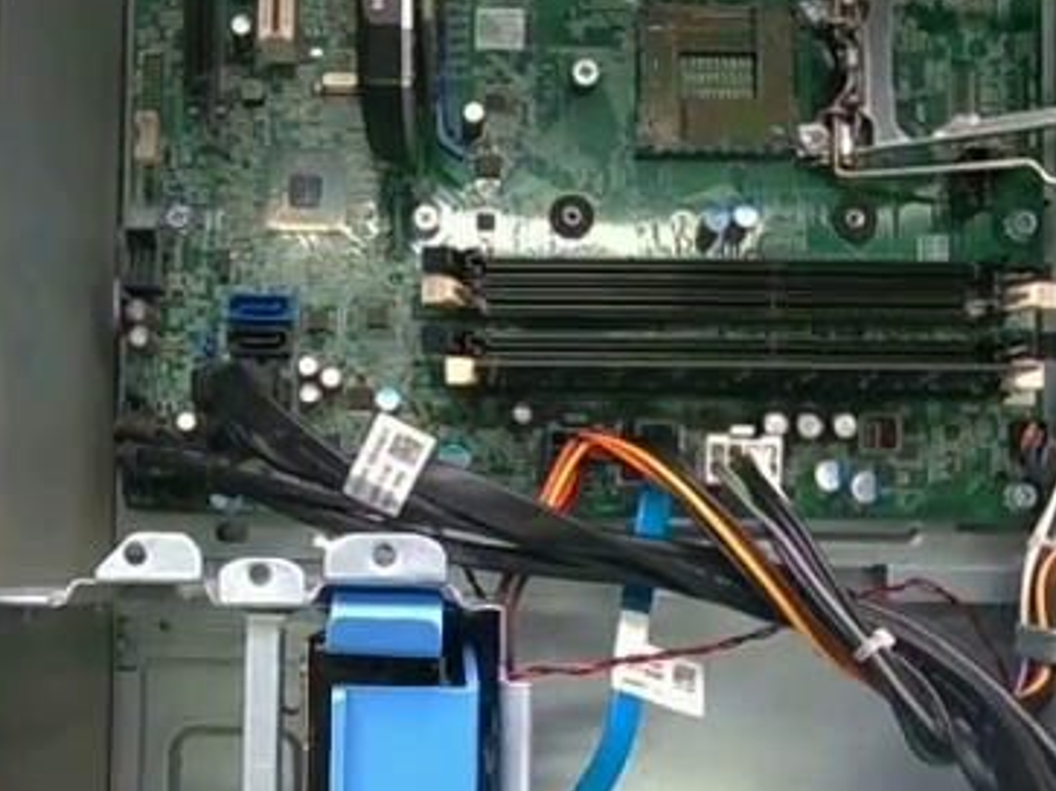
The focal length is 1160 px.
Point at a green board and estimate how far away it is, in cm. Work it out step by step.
Location: (260, 190)
Edge pixels: (133, 156), (1037, 188)
Size in the image = √((1037 − 133)² + (188 − 156)²) = 905 px
Real size ≈ 24.2 cm
Distance from the camera = focal length × real size ÷ size in the image = 1160 × 24.2 ÷ 905 = 31.0 cm
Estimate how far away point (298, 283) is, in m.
0.31
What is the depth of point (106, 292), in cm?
29.8
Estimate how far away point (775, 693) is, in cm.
32.3
